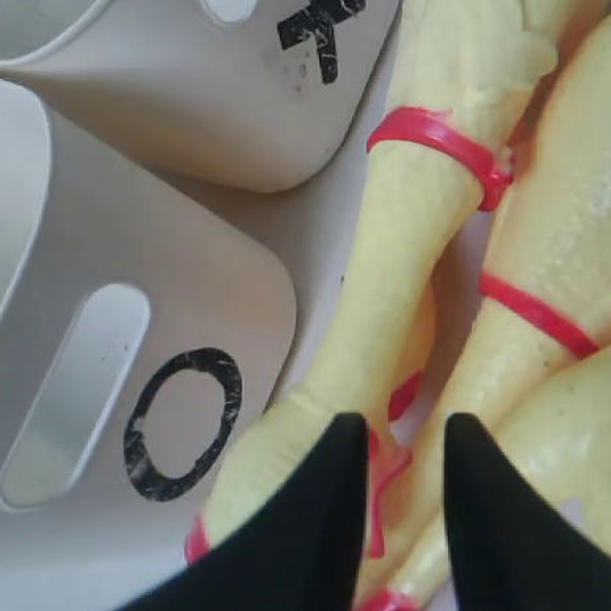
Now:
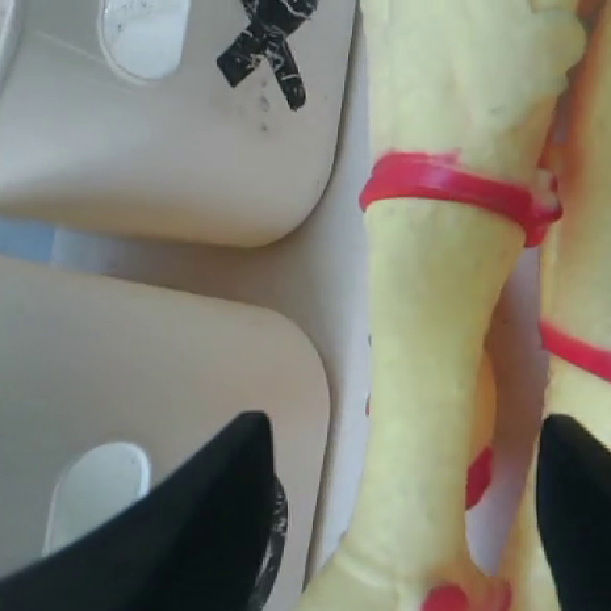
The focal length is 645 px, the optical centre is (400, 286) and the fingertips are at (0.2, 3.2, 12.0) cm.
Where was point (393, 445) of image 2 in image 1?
[351, 318]
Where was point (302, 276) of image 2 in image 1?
[295, 225]
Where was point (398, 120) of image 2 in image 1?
[412, 83]
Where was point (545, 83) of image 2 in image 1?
[520, 79]
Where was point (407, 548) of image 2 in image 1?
[344, 392]
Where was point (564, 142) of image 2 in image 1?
[529, 138]
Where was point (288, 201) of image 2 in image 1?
[299, 157]
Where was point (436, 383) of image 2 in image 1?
[394, 282]
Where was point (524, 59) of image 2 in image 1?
[509, 59]
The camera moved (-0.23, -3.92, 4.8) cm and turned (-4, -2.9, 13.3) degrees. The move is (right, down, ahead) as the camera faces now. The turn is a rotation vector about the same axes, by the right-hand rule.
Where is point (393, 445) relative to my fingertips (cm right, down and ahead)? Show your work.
In image 1: (351, 318)
Lens distortion: small
Without the rotation = (351, 318) rotated by (4, 2.9, -13.3) degrees = (387, 280)
Shift in y = 280 − 445 = -165 px
Pixels from centre = 280 − 286 = -6 px
Depth = (focal length × move down − pixels from centre × move ahead) ÷ shift = (645 × (-3.92) − (-6) × 4.8) ÷ (-165) = (-2528.4 − (-28.8)) ÷ (-165) = -2499.6 ÷ (-165) = 15.1 cm
Right of the camera = (x − centre x) × depth ÷ focal length = (393 − 400) × 15.1 ÷ 645 = -0.2 cm
Down from the camera = (y − centre y) × depth ÷ focal length = (445 − 286) × 15.1 ÷ 645 = 3.7 cm
Offset = (right, down, depth) − fingertips = (-0.2, 3.7, 15.1) − (0.2, 3.2, 12.0) = (-0.4, 0.5, 3.1) cm
Between the fingers? no
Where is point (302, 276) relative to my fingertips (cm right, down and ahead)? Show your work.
In image 1: (295, 225)
Lens distortion: small
Without the rotation = (295, 225) rotated by (4, 2.9, -13.3) degrees = (311, 202)
Shift in y = 202 − 276 = -74 px
Pixels from centre = 202 − 286 = -84 px
Depth = (focal length × move down − pixels from centre × move ahead) ÷ shift = (645 × (-3.92) − (-84) × 4.8) ÷ (-74) = (-2528.4 − (-403.2)) ÷ (-74) = -2125.2 ÷ (-74) = 28.7 cm
Right of the camera = (x − centre x) × depth ÷ focal length = (302 − 400) × 28.7 ÷ 645 = -4.4 cm
Down from the camera = (y − centre y) × depth ÷ focal length = (276 − 286) × 28.7 ÷ 645 = -0.4 cm
Offset = (right, down, depth) − fingertips = (-4.4, -0.4, 28.7) − (0.2, 3.2, 12.0) = (-4.6, -3.6, 16.7) cm
Between the fingers? no
